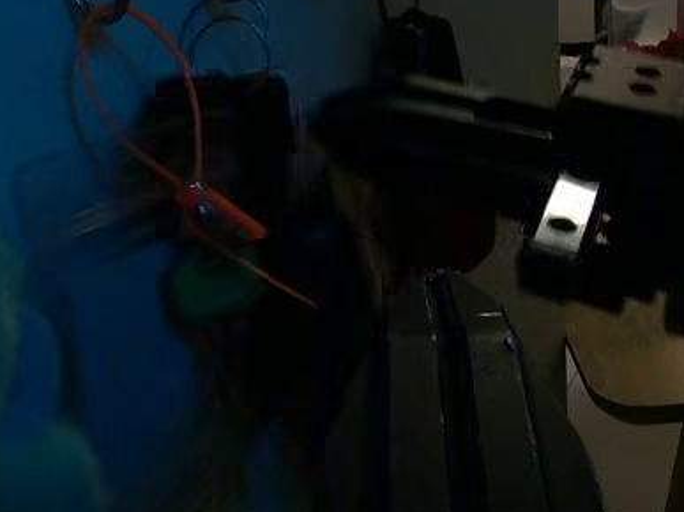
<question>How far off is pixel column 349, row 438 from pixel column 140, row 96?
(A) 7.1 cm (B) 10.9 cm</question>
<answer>(B)</answer>
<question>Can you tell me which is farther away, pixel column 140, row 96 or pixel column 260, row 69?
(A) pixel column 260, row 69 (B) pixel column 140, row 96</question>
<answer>(A)</answer>
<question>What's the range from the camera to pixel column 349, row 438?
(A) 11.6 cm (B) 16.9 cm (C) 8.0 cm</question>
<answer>(C)</answer>
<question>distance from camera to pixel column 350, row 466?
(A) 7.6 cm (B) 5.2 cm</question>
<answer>(A)</answer>
